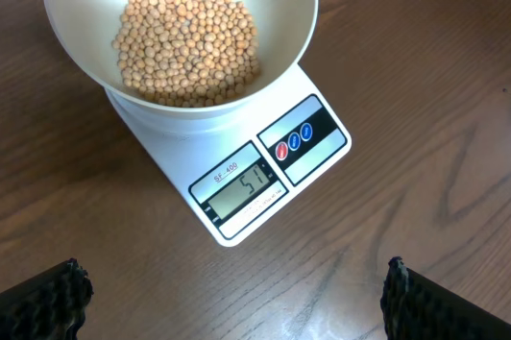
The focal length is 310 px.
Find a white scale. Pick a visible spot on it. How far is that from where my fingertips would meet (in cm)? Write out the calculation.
Where the fingertips would meet: pixel (236, 283), depth: about 9.5 cm
White scale: pixel (239, 159), depth: about 26.0 cm
Forward = object depth - fingertip depth = 26.0 - 9.5 = 16.5 cm
Right of the fingertips: about 0.1 cm
Down from the fingertips: about -4.5 cm
Distance = sqrt(forward^2 + right^2 + down^2) = sqrt(16.5^2 + 0.1^2 + (-4.5)^2) = 17.1 cm
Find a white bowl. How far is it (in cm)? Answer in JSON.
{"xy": [85, 22], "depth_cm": 21.3}
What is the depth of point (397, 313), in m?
0.092
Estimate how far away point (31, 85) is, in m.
0.267
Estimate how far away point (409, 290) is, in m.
0.085
